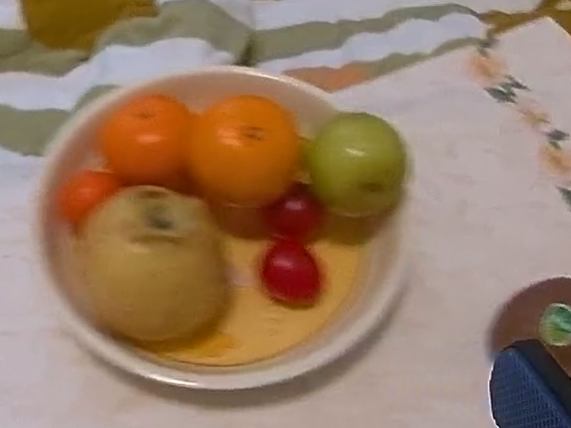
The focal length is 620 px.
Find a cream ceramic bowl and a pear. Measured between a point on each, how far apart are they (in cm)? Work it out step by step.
Cream ceramic bowl: pixel (73, 152), depth ≈ 34.6 cm
Pear: pixel (150, 257), depth ≈ 26.3 cm
Difference across the image ≈ 7.2 cm
Depth difference = 34.6 − 26.3 = 8.3 cm
Distance = √(difference across the image² + depth difference²) = √(7.2² + 8.3²) = 11.0 cm
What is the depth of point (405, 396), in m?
0.287
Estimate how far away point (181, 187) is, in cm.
33.9
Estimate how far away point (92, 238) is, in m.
0.274
